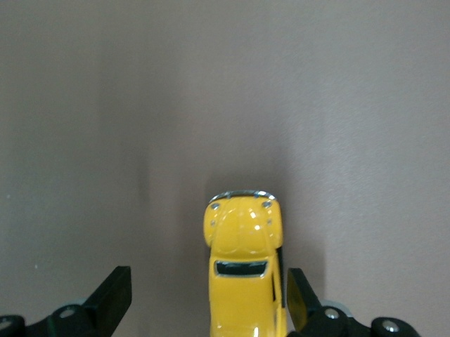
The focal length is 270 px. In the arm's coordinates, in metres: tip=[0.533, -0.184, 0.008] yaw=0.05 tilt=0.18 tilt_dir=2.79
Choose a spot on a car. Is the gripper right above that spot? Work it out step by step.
Car: pixel (243, 267)
Where the gripper would land: (210, 274)
Error right in the picture ≈ 0.022 m
Error up in the picture ≈ 0.011 m
Picture right, in the arm's axes = (cos(yaw), sin(yaw)) = (cos(0.05), sin(0.05)) = (0.999, 0.050)
Picture up, in the arm's axes = (-sin(yaw), cos(yaw)) = (-0.050, 0.999)
Move = error right × picture right + error up × picture up = 0.022 × (0.999, 0.050) + 0.011 × (-0.050, 0.999) = (0.021, 0.012) m
Target = tip + move = (0.533, -0.184) + (0.021, 0.012) = (0.554, -0.172) m
Distance to move = √(0.021² + 0.012²) = 0.024 m
Lined up (within 0.02 m)? 0.024 ≥ 0.02, so no
